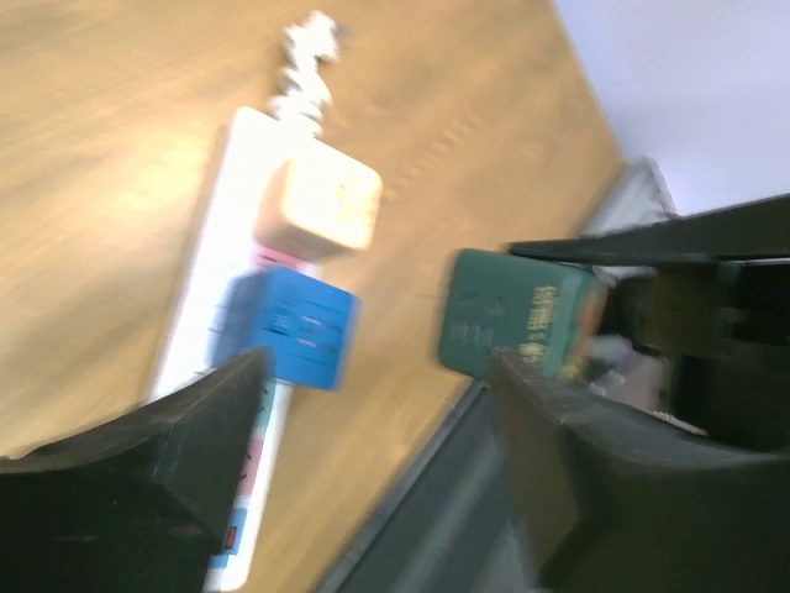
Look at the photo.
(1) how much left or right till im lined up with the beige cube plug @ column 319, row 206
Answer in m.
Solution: 0.040 metres left.
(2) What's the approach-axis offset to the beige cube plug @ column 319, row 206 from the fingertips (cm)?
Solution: About 13.9 centimetres, forward only.
